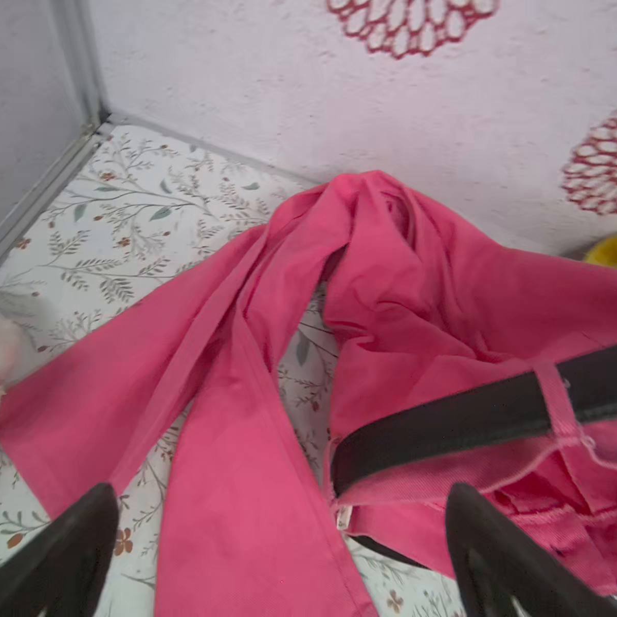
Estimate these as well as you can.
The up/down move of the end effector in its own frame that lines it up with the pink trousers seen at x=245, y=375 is 10.6 cm down.
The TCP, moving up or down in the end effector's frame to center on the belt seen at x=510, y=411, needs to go 3.0 cm down.
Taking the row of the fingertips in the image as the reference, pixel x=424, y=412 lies above it.
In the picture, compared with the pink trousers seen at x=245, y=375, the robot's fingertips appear lower.
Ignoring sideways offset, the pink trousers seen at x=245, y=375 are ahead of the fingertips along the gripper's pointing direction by 19.1 cm.
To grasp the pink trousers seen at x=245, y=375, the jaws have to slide left.
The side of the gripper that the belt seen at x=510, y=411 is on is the right.
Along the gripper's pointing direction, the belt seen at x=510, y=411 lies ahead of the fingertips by 6.5 cm.
